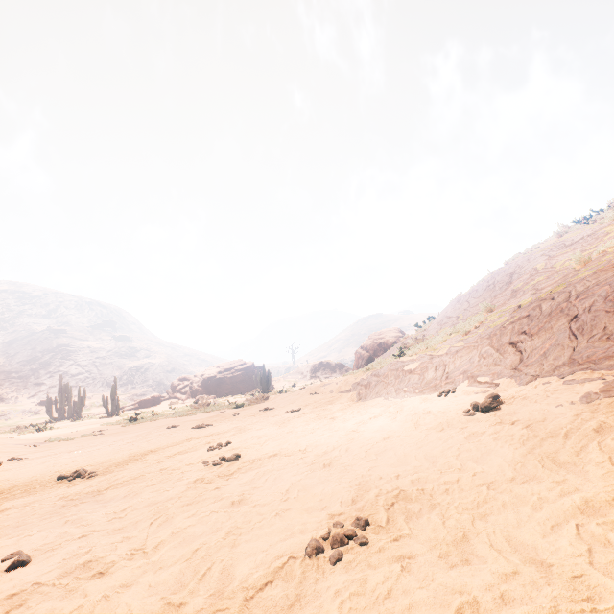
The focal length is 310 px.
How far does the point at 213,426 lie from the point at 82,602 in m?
8.74

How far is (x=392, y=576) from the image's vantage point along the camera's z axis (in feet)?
6.11

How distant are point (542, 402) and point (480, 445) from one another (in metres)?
1.35

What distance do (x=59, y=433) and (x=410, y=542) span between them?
22163mm

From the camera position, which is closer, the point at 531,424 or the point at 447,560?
the point at 447,560

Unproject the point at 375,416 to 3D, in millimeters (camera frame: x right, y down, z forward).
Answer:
(1609, 2576, 7199)

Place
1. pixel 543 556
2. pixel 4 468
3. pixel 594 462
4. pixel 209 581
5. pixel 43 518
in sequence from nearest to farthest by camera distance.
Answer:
pixel 543 556 < pixel 209 581 < pixel 594 462 < pixel 43 518 < pixel 4 468

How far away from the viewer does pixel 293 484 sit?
377 centimetres

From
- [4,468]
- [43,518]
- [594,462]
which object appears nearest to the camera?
[594,462]

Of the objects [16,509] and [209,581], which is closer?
[209,581]

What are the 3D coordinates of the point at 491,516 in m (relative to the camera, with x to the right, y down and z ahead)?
(1.44, 1.63, 2.39)

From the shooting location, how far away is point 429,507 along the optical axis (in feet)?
8.92

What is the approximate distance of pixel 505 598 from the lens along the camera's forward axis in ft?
5.27

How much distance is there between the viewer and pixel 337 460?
15.0ft

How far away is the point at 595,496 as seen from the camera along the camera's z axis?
92.2 inches

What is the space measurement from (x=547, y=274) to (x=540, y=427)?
776 cm

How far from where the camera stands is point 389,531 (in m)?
2.40

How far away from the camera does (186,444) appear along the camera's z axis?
770 cm

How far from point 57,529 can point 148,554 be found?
1759 mm

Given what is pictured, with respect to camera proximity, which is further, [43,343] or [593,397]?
[43,343]

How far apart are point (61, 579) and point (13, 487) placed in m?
4.92

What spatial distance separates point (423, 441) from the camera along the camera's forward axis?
458 cm

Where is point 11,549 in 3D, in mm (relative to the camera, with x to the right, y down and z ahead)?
(-2934, 2401, 3043)
